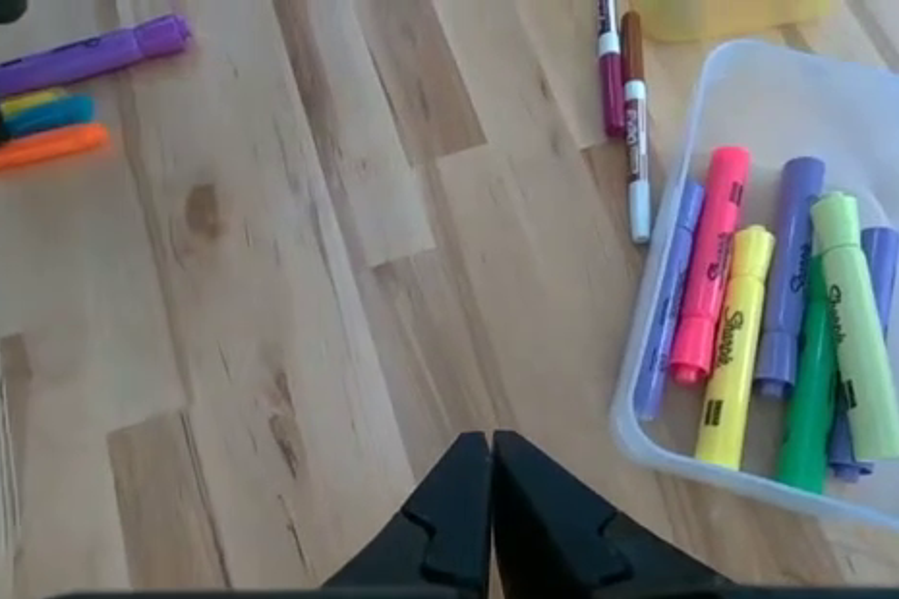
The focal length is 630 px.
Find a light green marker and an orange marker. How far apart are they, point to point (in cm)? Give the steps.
Light green marker: at (869, 385), depth ≈ 25.3 cm
Orange marker: at (78, 138), depth ≈ 33.2 cm
Offset across the image ≈ 38.8 cm
Depth offset = 33.2 - 25.3 = 7.9 cm
Distance = sqrt(offset across the image^2 + depth offset^2) = sqrt(38.8^2 + 7.9^2) = 39.6 cm
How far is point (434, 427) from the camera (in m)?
0.287
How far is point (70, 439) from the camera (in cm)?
29.0
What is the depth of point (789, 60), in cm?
26.2
